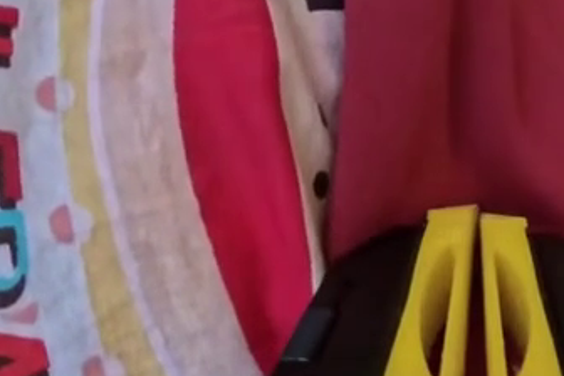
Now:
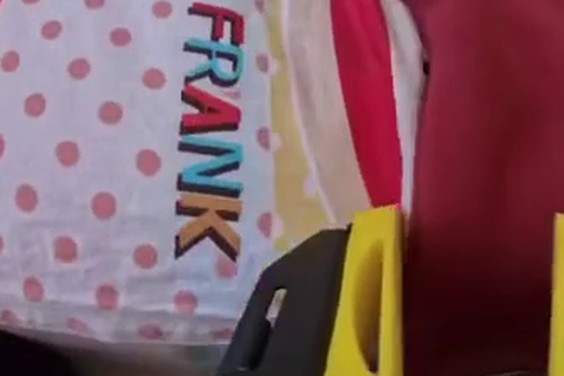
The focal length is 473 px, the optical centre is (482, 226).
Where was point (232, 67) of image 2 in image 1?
[9, 255]
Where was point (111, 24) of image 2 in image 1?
out of view
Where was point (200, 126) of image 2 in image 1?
out of view
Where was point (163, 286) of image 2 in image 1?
out of view
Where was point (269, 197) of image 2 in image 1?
out of view
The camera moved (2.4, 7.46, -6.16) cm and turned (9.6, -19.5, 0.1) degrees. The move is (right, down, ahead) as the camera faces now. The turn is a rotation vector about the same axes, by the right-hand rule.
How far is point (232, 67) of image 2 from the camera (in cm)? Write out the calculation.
In image 1: (9, 255)
Lens distortion: too large to triangulate
Estimated depth: about 14.9 cm
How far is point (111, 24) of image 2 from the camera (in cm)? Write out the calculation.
In image 1: out of view, so can't triangulate
Estimated depth: about 12.9 cm
